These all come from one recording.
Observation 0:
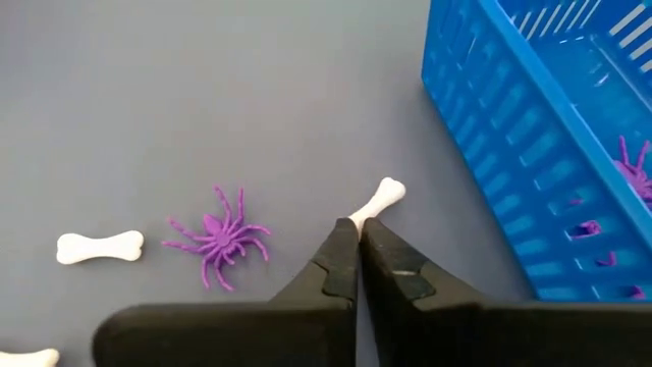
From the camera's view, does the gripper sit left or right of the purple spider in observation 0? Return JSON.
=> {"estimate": "right"}
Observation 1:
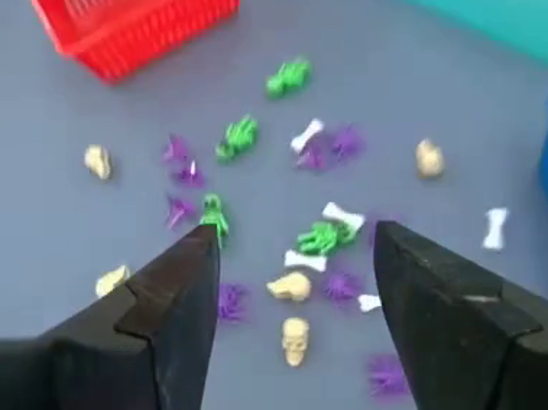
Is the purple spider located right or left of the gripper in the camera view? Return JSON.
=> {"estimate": "right"}
